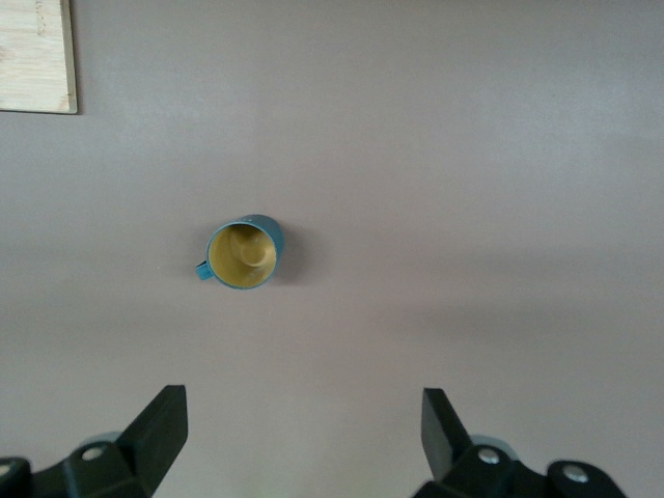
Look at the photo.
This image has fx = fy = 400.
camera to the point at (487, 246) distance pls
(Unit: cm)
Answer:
56 cm
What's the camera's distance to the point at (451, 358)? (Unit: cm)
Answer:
60 cm
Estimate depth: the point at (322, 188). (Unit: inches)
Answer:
21 in
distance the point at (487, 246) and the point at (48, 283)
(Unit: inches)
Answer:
25 in
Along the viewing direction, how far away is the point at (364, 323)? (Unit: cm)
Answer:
58 cm
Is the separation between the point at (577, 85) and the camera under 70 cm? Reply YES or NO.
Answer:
YES
